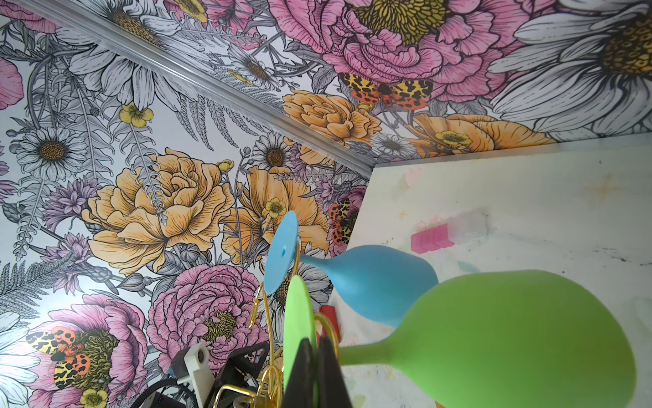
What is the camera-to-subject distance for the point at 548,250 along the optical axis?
0.331m

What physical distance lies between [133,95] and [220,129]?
207mm

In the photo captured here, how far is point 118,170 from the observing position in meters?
0.576

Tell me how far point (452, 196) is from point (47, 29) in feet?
3.011

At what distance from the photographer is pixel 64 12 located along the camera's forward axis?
0.487 metres

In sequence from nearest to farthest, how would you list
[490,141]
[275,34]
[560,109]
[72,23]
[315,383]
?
[315,383], [560,109], [275,34], [490,141], [72,23]

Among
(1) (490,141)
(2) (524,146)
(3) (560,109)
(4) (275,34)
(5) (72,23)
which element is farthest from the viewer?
(5) (72,23)

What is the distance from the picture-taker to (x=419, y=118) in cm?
47.1

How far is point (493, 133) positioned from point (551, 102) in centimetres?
11.0

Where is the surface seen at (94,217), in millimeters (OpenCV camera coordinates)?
(-574, 31, 565)

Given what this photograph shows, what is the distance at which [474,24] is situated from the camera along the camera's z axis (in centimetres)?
26.0

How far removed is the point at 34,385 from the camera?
0.546 meters

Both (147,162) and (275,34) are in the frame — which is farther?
(147,162)

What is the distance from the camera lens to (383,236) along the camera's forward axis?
0.625 meters

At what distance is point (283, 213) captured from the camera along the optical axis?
0.746m

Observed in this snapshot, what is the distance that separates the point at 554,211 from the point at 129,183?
0.848 meters

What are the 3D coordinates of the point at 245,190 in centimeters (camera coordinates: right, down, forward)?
(-23.9, -3.4, 69.6)

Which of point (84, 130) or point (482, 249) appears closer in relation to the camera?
point (482, 249)

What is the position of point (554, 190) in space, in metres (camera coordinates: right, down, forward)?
(0.315, -0.017, 0.345)

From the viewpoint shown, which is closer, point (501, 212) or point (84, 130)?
point (501, 212)

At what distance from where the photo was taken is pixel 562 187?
0.340 meters

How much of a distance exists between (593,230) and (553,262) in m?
0.053

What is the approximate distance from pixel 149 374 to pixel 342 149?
0.824 meters
